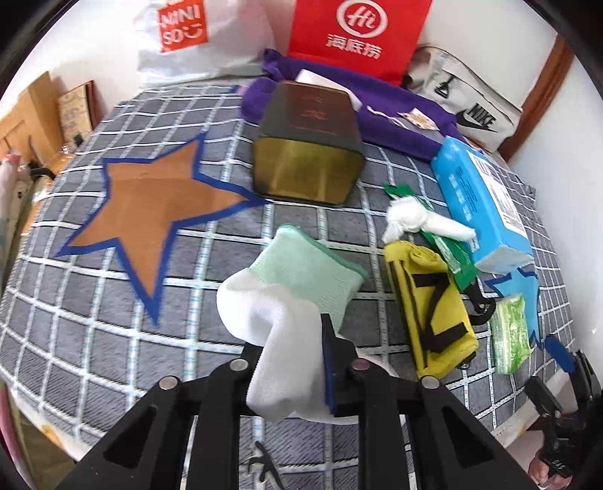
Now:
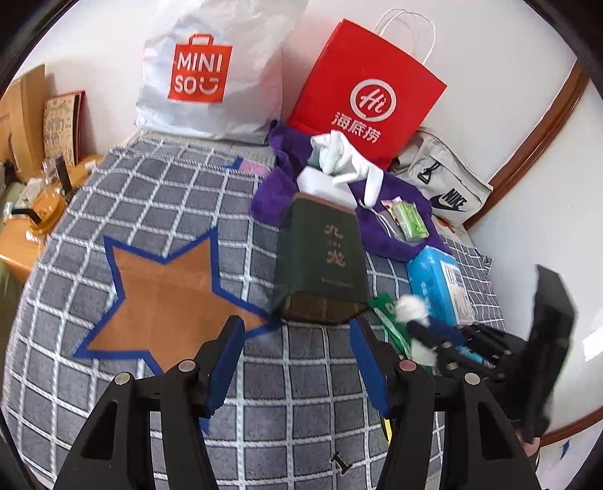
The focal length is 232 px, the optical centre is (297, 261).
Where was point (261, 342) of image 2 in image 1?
[237, 219]
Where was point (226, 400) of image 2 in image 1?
[182, 282]
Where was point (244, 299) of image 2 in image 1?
[224, 180]
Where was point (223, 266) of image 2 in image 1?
[206, 156]
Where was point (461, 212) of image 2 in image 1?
[493, 133]
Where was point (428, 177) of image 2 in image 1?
[446, 92]
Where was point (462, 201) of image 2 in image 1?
[491, 118]
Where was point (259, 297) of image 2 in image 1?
[241, 178]
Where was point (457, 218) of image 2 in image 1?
[490, 139]
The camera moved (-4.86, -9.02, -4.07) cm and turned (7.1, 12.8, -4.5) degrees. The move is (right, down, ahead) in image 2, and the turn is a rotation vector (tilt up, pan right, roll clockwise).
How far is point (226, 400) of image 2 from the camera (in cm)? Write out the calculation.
In image 1: (182, 282)
Lens distortion: too large to triangulate
Depth ≈ 15.9 cm
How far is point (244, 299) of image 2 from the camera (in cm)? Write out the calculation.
In image 1: (224, 180)
Lens distortion: too large to triangulate
Depth ≈ 21.6 cm
